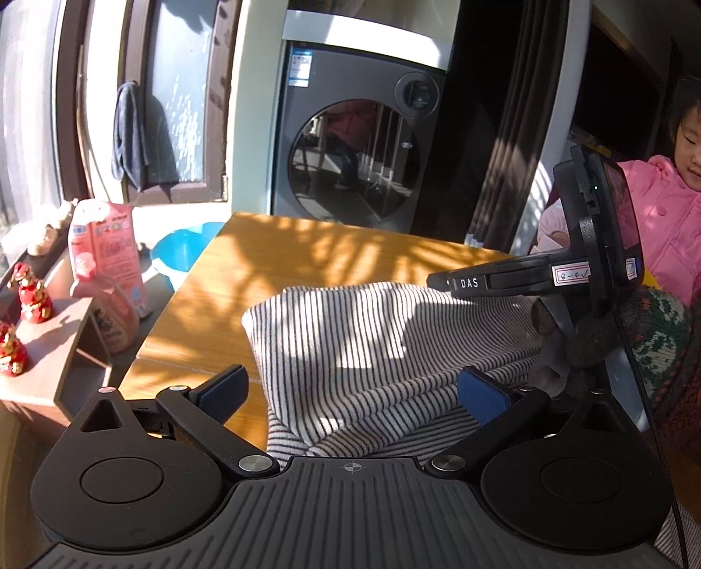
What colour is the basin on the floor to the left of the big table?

Bright blue

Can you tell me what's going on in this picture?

A black gripper reaches toward a striped cloth on a sunlit wooden table, with a second black device and a child at the right and a washing machine in the background.

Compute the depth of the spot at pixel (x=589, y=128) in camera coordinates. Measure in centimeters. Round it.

about 191 centimetres

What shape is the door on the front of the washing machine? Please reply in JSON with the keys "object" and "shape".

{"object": "washing machine door", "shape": "round"}

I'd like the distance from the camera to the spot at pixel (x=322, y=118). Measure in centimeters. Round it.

about 104 centimetres

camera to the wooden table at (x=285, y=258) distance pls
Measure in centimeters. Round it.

about 34 centimetres

